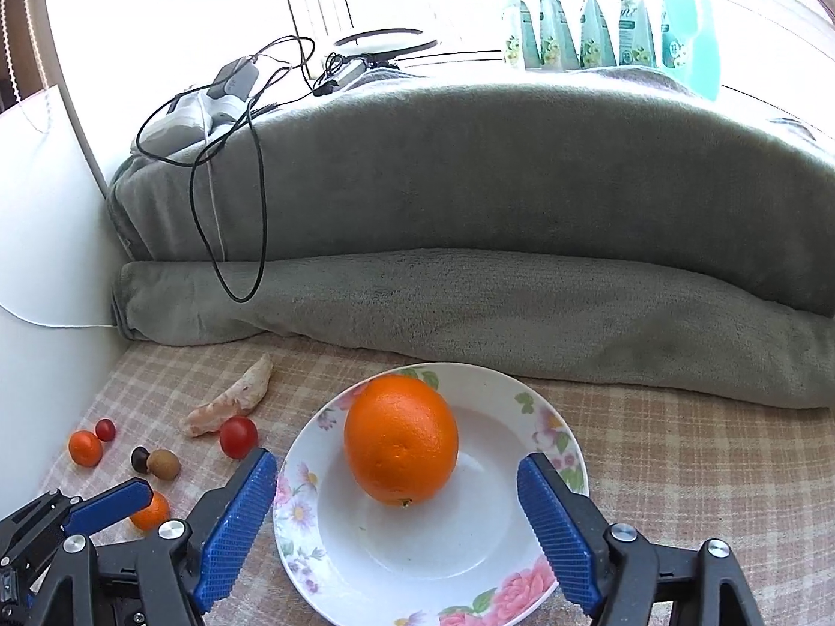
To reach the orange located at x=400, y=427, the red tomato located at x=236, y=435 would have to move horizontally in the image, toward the right.
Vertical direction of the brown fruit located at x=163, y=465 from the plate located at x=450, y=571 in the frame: up
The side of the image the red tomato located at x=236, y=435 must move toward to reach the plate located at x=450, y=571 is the right.
